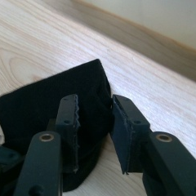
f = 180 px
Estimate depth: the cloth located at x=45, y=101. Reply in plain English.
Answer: 10.0 centimeters.
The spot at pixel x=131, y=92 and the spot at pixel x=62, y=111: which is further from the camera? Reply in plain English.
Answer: The spot at pixel x=131, y=92 lies farther out.
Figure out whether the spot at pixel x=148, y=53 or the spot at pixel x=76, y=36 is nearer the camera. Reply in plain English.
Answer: The spot at pixel x=148, y=53, it seems.
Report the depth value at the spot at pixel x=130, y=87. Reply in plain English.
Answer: Estimated at 14.7 centimeters.
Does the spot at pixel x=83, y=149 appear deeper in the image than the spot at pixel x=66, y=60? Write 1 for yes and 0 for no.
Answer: 0
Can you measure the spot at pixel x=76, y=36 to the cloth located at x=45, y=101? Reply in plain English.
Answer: Close to 9.9 centimeters.
